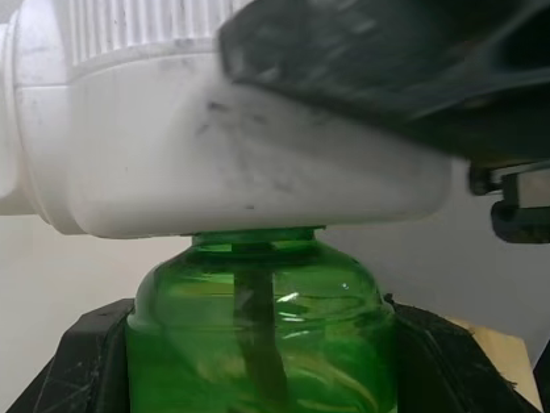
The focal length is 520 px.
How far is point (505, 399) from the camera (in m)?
0.063
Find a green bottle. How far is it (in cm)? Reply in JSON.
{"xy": [259, 332], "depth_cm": 6.7}
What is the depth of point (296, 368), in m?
0.068
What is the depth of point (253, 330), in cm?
6.7
